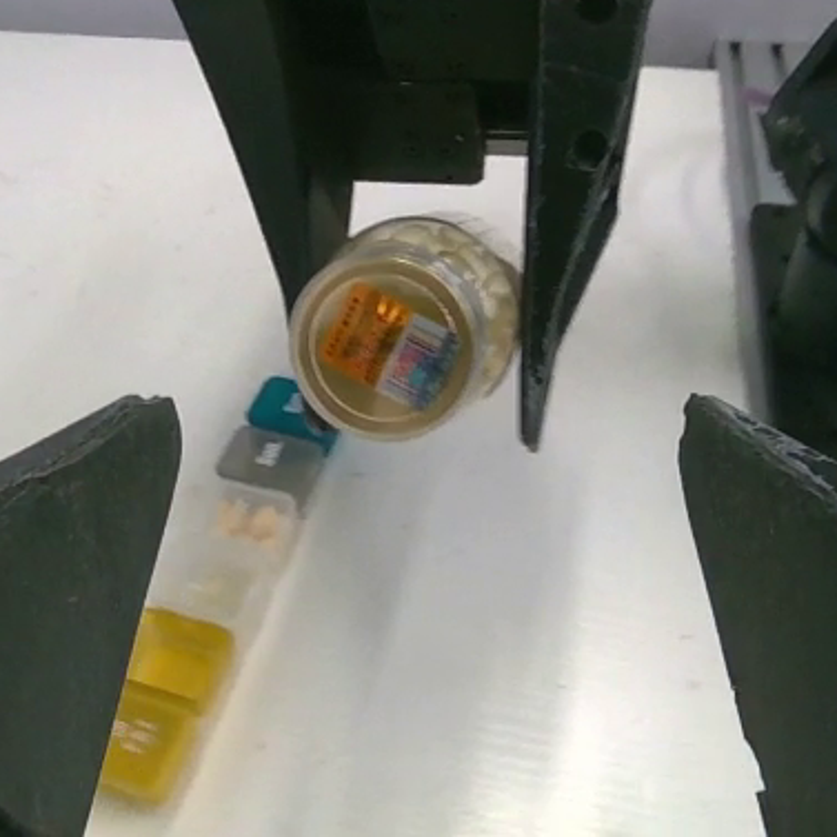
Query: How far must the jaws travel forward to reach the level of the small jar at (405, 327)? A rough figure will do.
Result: 3 cm
